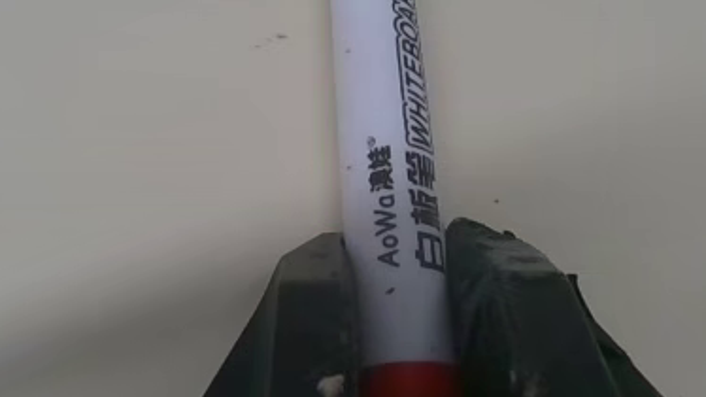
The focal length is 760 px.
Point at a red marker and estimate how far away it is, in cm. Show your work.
Pixel: (387, 150)
Opposite edges: (346, 241), (442, 234)
Span in pixels = √((442 - 346)² + (241 - 234)²) = 96 px
True span ≈ 1.2 cm
Depth = focal length · true span / span in pixels = 760 · 1.2 / 96 = 9.5 cm
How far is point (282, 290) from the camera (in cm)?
7.8
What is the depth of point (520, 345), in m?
0.069
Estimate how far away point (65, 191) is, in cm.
11.2
